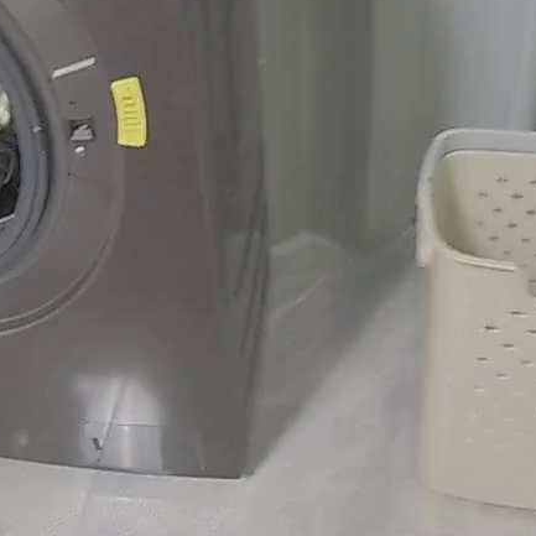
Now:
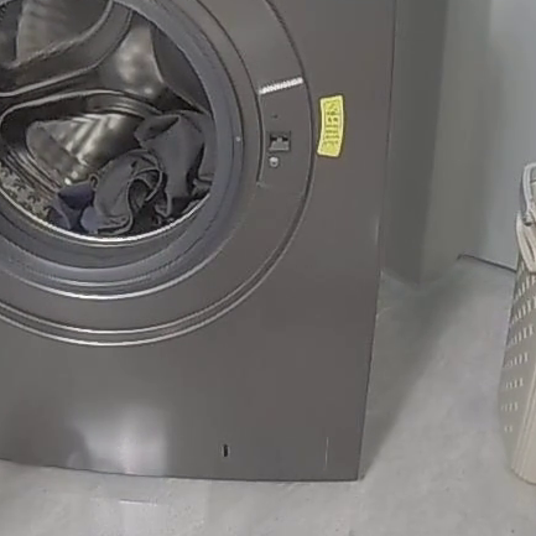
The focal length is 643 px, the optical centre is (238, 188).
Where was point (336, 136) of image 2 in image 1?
[137, 123]
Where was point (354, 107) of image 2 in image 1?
[152, 89]
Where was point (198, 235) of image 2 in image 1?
[22, 228]
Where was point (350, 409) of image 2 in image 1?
[216, 409]
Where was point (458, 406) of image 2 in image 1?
[376, 396]
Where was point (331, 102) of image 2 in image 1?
[125, 85]
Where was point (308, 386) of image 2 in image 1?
[166, 385]
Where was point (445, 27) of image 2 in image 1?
out of view
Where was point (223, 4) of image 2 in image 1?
out of view
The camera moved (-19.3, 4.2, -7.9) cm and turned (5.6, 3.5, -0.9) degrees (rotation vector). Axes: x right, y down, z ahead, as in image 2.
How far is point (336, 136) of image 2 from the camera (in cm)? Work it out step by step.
Same point in image 1: (137, 123)
Lens distortion: small
Without the rotation = (137, 123) rotated by (-5.6, -3.5, 0.9) degrees = (97, 184)
Shift in x = 97 - 336 = -239 px
Pixels from centre = 97 - 238 = -141 px
Depth = (focal length · move right - pixels from centre · move ahead) / shift = (643 · (-19.3) - (-141) · (-7.9)) / (-239) = (-12409.9 - 1113.9) / (-239) = -13523.8 / (-239) = 56.6 cm
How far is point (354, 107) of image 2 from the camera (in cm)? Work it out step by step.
Same point in image 1: (152, 89)
Lens distortion: small
Without the rotation = (152, 89) rotated by (-5.6, -3.5, 0.9) degrees = (114, 150)
Shift in x = 114 - 354 = -240 px
Pixels from centre = 114 - 238 = -124 px
Depth = (focal length · move right - pixels from centre · move ahead) / shift = (643 · (-19.3) - (-124) · (-7.9)) / (-240) = (-12409.9 - 979.6) / (-240) = -13389.5 / (-240) = 55.8 cm
